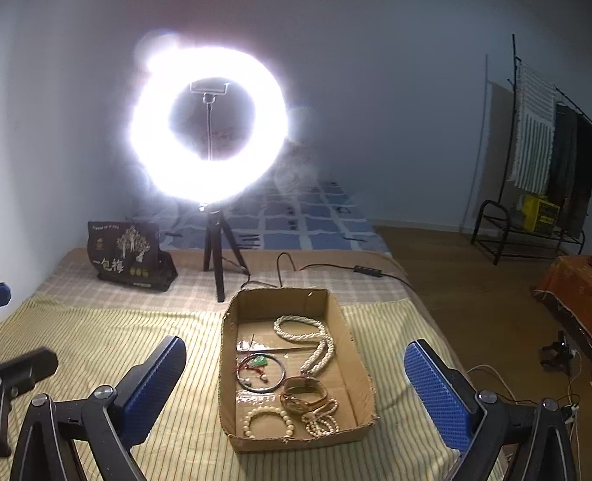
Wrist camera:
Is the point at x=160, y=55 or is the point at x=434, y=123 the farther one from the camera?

point at x=434, y=123

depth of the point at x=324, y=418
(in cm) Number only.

28

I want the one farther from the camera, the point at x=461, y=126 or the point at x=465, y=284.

point at x=461, y=126

